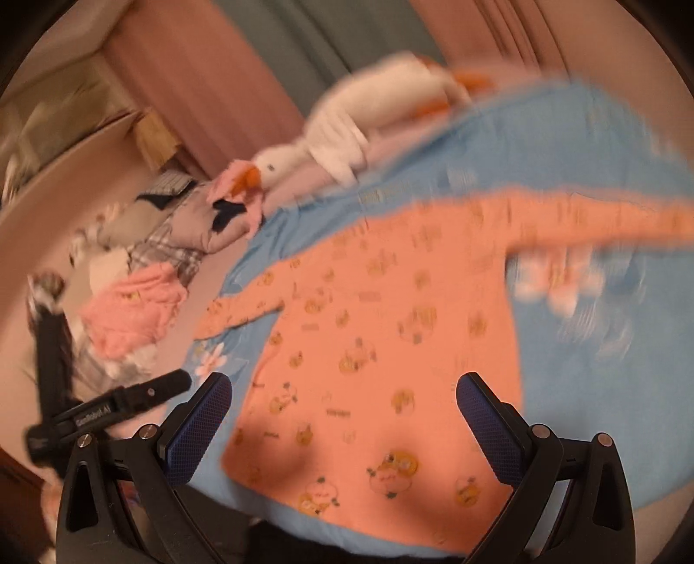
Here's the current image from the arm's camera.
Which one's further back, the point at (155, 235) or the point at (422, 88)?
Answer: the point at (155, 235)
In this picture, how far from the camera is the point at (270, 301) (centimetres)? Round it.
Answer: 50 centimetres
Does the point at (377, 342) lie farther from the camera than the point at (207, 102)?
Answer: no
